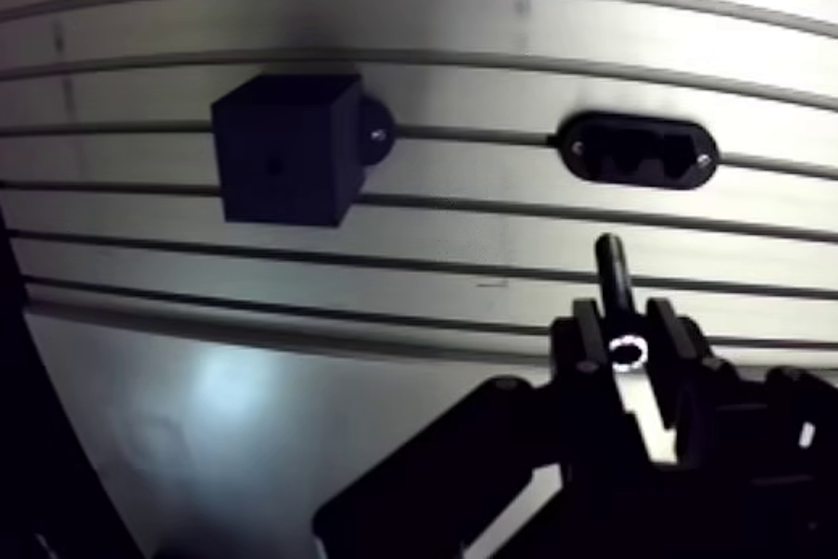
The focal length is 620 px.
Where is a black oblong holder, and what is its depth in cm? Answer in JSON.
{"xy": [637, 149], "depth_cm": 37.0}
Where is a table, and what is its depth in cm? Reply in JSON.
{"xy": [477, 53], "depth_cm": 36.9}
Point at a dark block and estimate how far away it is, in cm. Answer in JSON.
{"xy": [284, 149], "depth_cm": 32.4}
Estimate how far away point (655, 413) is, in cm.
49.0
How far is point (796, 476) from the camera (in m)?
0.090
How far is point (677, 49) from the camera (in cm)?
35.6
